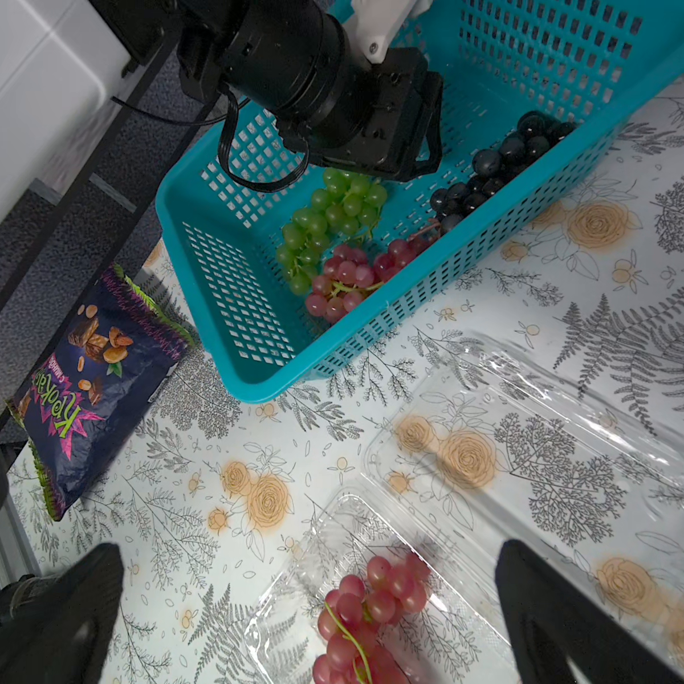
Input: If the photo were rotated 180 degrees, which side would the teal basket at column 578, row 60 end up on, left or right?
Output: left
Input: Measuring sideways from the container at column 506, row 457, which edge of the frame, left or right, could a ruler reach only in the longest distance?
Output: left
Input: Someone sees this photo directly on a screen. Which half, right or left, should they look at to find the part of the teal basket at column 578, row 60?
Output: right
